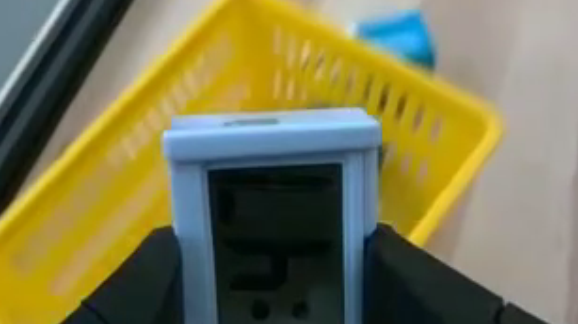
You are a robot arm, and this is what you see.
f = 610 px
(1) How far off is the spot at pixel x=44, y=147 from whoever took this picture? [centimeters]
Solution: 27.2 cm
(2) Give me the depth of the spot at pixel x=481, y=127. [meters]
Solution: 0.195 m
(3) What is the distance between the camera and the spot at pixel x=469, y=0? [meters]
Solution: 0.287 m
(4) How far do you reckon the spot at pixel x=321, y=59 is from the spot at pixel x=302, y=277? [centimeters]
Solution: 13.7 cm
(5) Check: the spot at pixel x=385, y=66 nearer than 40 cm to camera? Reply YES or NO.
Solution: YES
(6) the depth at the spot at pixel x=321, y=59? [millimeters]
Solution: 223 mm
